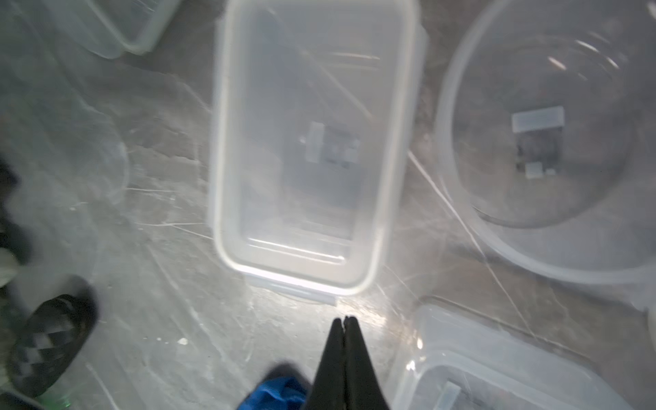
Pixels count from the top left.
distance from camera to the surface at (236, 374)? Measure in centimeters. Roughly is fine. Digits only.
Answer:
27
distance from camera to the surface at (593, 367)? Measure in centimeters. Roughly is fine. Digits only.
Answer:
19
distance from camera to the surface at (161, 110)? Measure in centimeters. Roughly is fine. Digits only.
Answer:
25
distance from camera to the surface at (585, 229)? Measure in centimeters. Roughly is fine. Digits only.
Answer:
18
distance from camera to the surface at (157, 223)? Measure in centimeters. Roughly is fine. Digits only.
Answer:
27
